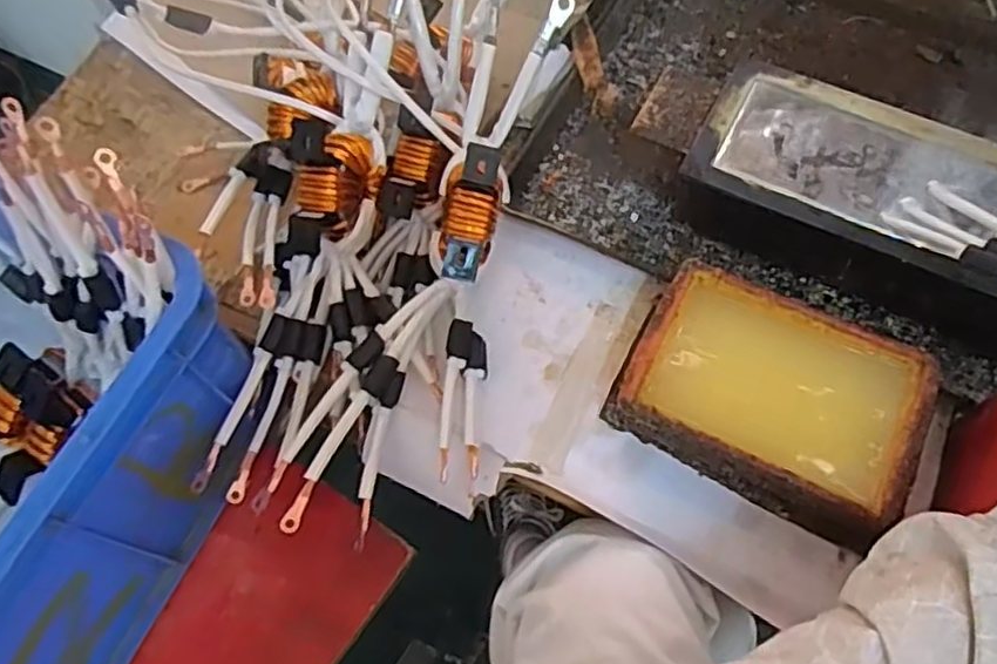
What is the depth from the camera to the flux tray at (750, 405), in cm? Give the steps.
Edges: (636, 338), (918, 469)
True size parallel to the image plane ≈ 22.8 cm
Size in the image = √((918 - 636)² + (469 - 338)²) = 311 px
Focal length ≈ 750 px
Distance from the camera = focal length · true size / size in the image = 750 · 22.8 / 311 = 55.0 cm
